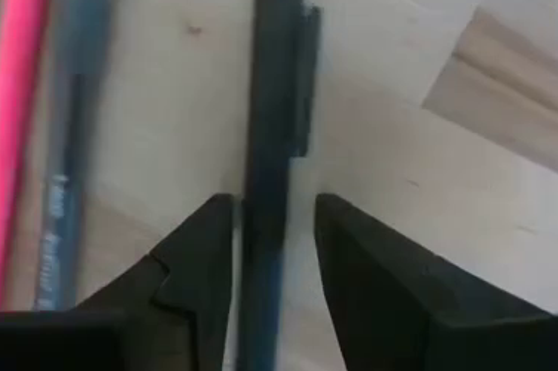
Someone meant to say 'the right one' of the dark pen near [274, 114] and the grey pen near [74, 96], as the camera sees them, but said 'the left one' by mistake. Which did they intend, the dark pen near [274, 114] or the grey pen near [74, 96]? the dark pen
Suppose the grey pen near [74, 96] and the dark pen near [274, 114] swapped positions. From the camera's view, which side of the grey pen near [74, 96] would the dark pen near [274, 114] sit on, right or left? left
